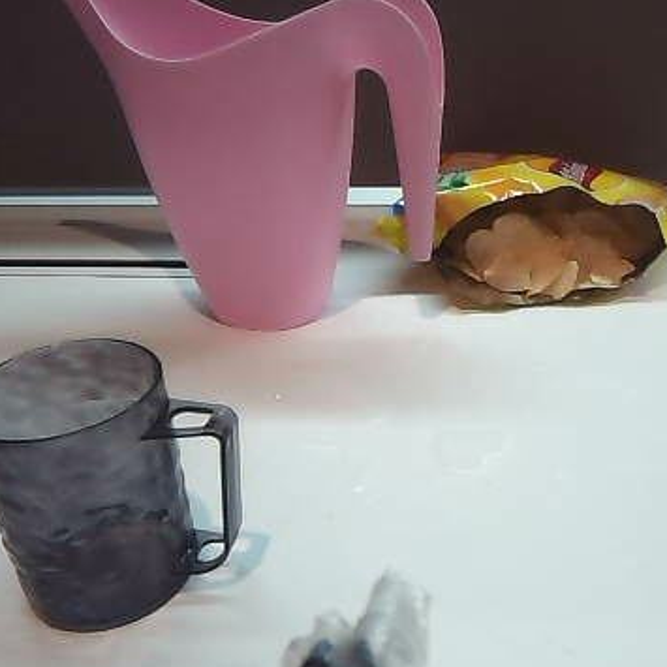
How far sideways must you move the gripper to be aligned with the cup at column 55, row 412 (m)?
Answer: Left by 0.154 metres
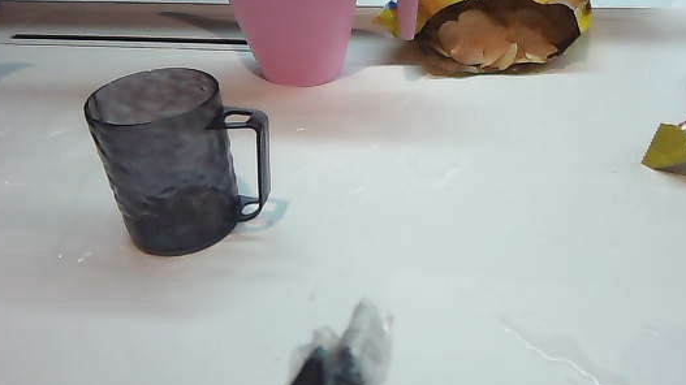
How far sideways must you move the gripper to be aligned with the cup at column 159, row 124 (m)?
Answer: Left by 0.122 metres
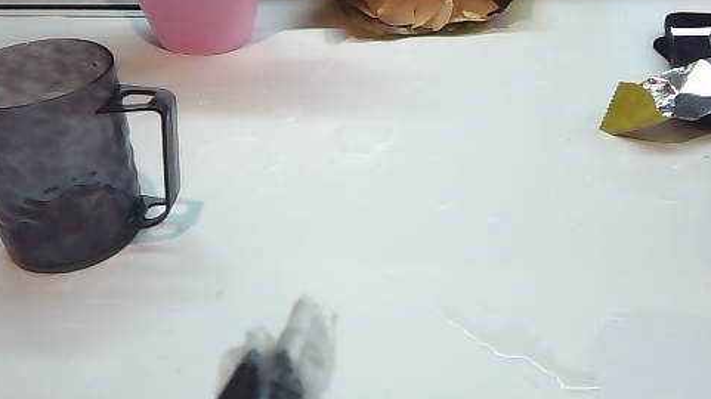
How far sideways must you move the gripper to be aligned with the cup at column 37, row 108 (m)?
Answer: Left by 0.124 metres
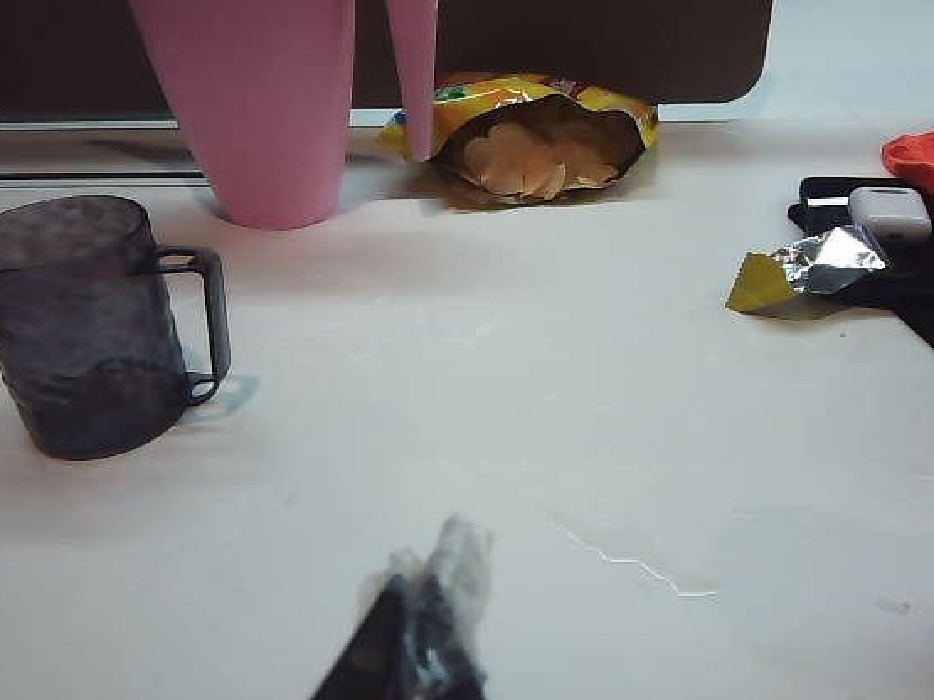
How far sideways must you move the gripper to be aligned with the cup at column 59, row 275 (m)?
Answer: Left by 0.162 metres
